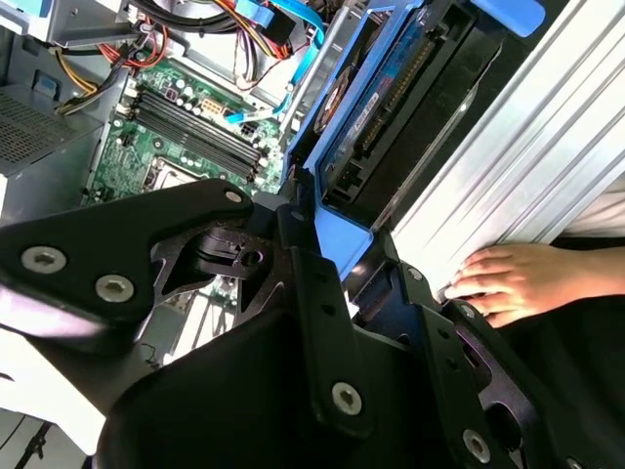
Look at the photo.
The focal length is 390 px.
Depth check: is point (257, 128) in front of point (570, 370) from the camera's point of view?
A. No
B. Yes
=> B
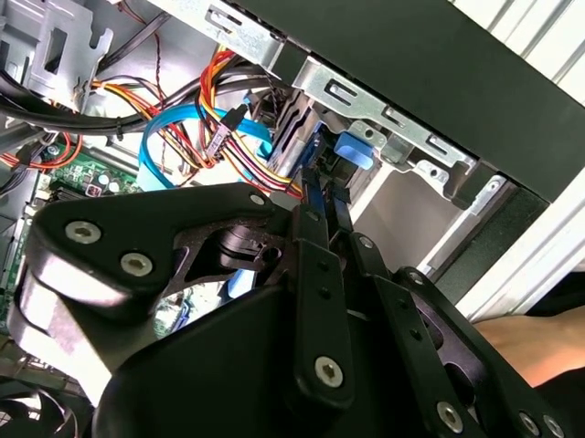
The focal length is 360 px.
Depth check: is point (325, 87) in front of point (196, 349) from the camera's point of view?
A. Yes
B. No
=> B
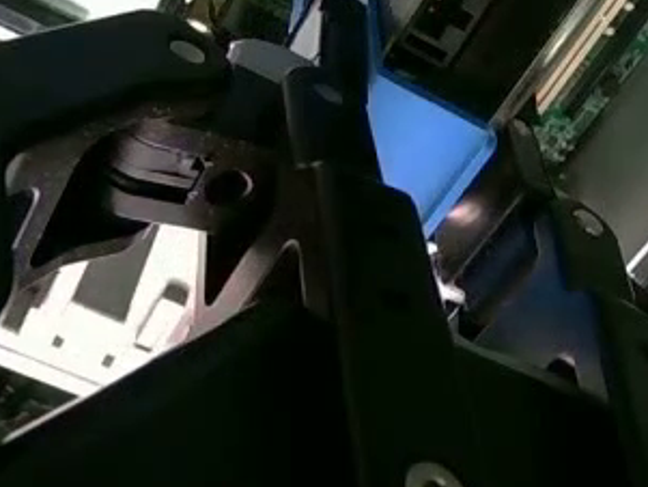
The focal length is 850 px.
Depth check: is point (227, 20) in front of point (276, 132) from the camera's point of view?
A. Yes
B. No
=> B
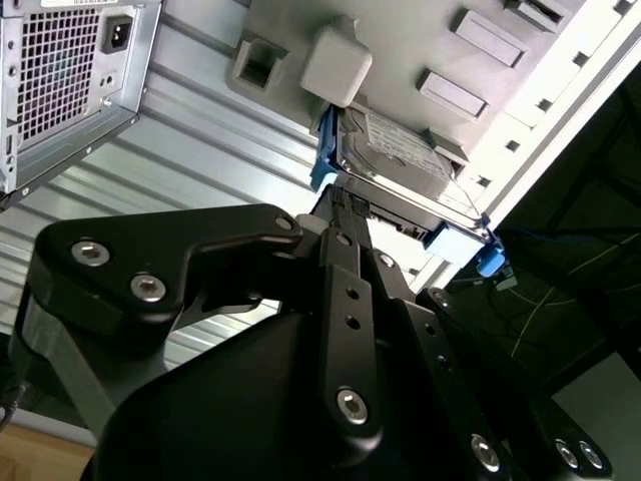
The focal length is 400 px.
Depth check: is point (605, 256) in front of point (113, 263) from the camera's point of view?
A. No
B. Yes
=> A
